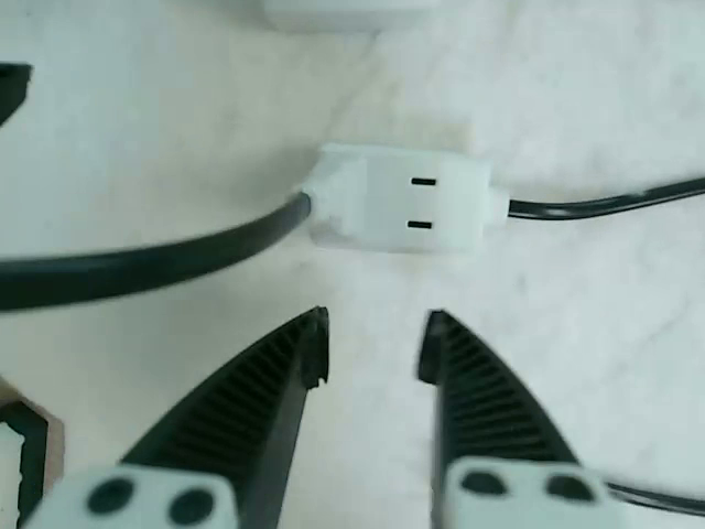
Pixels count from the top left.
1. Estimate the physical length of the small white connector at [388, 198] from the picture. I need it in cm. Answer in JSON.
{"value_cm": 5.9}
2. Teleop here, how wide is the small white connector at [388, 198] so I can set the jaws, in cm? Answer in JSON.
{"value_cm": 2.8}
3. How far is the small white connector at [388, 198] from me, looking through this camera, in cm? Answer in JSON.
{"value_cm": 13.8}
